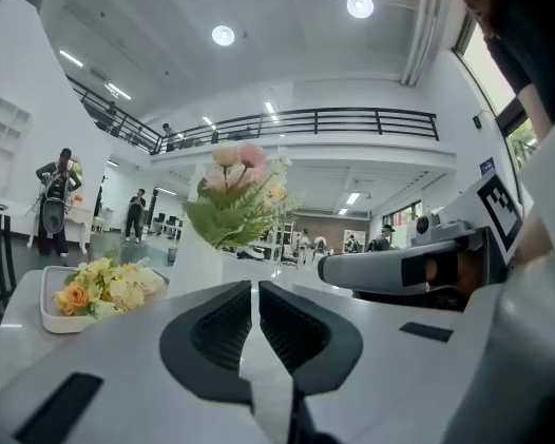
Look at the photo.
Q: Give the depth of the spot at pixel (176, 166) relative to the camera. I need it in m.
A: 3.55 m.
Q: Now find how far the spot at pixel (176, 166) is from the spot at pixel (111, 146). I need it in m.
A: 1.89 m.
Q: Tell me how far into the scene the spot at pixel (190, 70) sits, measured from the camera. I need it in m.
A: 3.22 m.
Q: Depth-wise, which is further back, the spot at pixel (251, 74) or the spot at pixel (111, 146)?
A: The spot at pixel (251, 74).
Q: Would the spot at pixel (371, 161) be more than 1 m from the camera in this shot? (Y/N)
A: Y.
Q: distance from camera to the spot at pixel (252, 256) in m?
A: 2.79 m.
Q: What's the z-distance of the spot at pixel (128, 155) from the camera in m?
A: 3.01 m.
